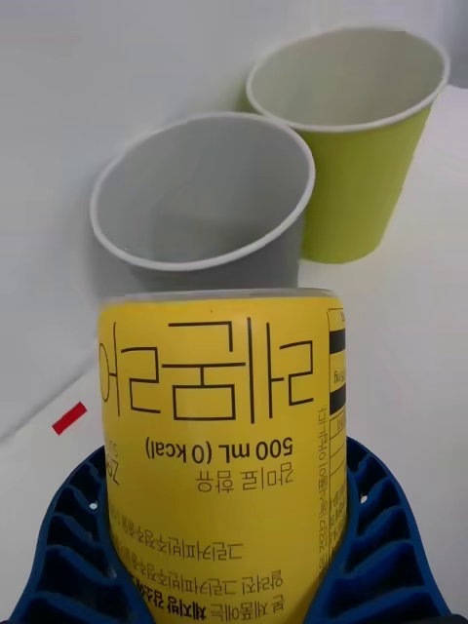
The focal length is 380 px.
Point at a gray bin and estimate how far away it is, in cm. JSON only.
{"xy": [209, 240], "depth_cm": 52.9}
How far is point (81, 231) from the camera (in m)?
0.40
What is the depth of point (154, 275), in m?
0.32
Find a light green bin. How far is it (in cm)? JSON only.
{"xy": [360, 204], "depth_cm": 43.9}
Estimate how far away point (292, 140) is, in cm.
37.4
